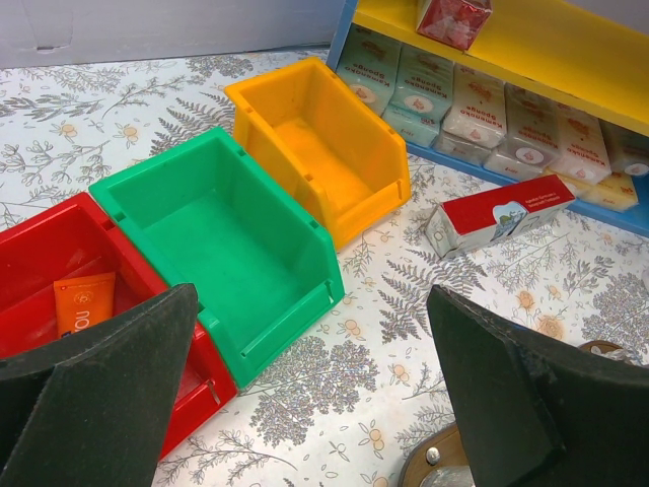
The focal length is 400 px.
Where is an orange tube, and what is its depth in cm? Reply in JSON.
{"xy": [84, 298], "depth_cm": 31.1}
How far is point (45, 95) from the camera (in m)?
0.410
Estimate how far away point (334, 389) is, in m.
0.340
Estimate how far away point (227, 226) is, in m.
0.385
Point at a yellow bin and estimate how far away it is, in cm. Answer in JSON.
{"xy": [337, 157], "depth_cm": 46.4}
